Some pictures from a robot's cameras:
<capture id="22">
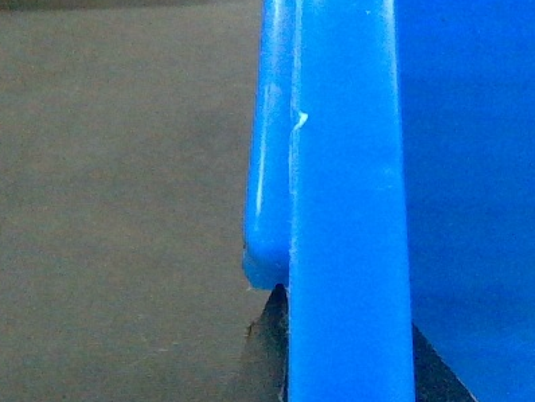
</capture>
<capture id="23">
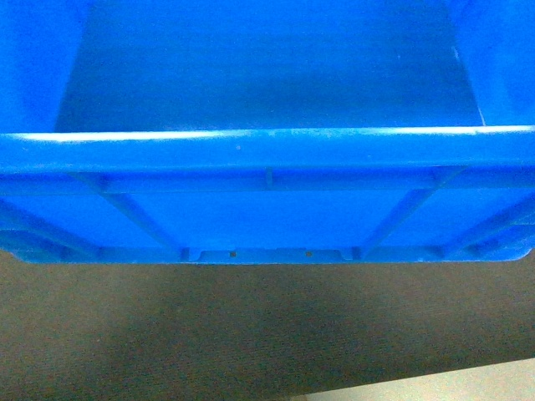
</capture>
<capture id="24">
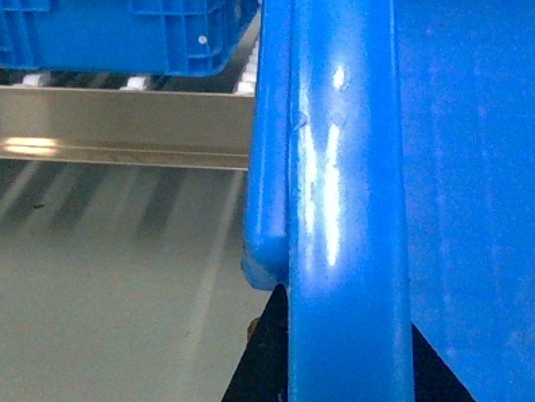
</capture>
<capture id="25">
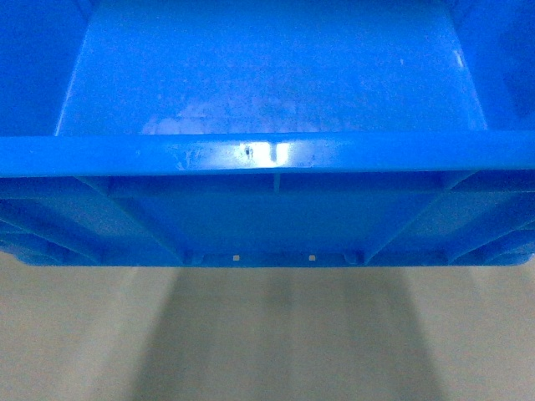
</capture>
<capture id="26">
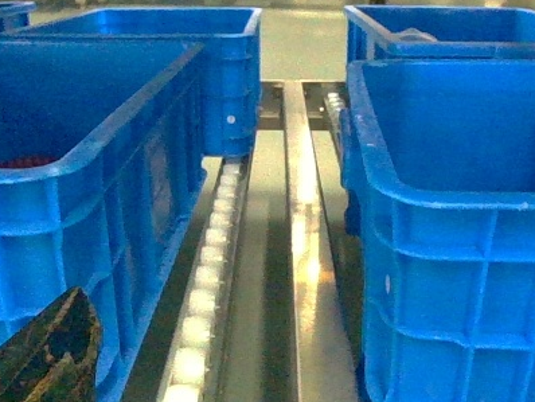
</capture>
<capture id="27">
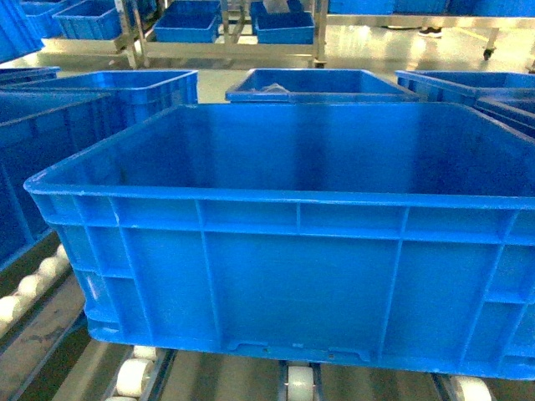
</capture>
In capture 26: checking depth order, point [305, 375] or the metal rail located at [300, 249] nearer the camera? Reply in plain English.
Of the metal rail located at [300, 249] and point [305, 375], the one nearer the lens is point [305, 375].
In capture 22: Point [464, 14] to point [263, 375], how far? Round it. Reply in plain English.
Point [263, 375] lies at a distance from point [464, 14] of about 0.24 m.
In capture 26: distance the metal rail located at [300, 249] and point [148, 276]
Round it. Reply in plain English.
In the real scene, the metal rail located at [300, 249] and point [148, 276] are separated by 0.14 m, point to point.
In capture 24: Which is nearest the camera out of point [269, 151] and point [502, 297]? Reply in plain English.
Comparing how far point [269, 151] and point [502, 297] are from the camera, the nearer is point [269, 151].
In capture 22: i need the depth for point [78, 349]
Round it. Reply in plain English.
The scene depth at point [78, 349] is 0.40 m.
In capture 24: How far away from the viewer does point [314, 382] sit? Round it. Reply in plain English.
From the lens, point [314, 382] is about 0.07 m away.
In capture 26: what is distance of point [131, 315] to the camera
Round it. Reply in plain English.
The range from the camera to point [131, 315] is 0.36 m.
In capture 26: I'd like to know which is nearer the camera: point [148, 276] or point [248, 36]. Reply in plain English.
The nearer to the camera, of point [148, 276] and point [248, 36], is point [148, 276].
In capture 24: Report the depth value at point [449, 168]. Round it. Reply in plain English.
The z-distance from the camera to point [449, 168] is 0.24 m.
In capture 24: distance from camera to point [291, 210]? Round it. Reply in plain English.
From where the picture was taken, point [291, 210] is about 0.08 m away.
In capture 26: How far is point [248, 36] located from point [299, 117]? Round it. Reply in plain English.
The actual distance between point [248, 36] and point [299, 117] is close to 0.22 m.
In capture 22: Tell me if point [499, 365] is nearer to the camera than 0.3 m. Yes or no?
yes
